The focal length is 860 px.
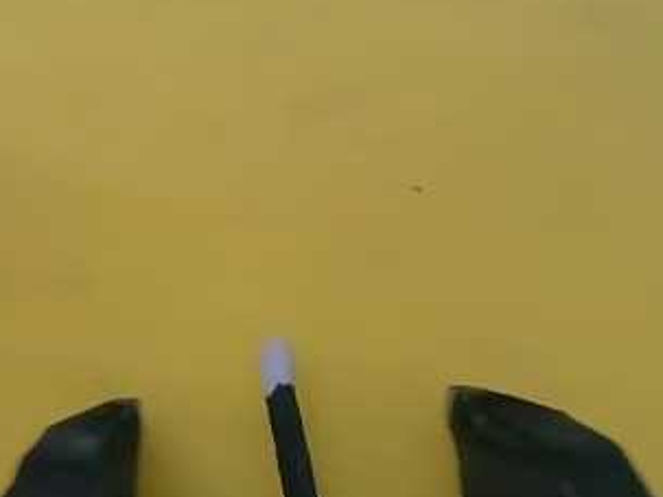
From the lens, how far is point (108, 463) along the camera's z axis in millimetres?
77

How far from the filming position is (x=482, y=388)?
0.355ft

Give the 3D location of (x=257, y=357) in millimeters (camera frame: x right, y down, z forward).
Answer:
(-10, 15, 113)

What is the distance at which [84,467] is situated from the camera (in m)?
0.07

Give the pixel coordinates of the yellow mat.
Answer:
[401, 31]

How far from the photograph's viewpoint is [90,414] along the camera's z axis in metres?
0.10

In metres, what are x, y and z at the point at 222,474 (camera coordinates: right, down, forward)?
(-0.013, 0.027, 0.100)

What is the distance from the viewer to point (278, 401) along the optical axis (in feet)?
0.35

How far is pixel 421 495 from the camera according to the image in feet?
0.33

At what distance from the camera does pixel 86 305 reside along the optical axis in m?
0.12

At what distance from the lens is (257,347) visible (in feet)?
0.38
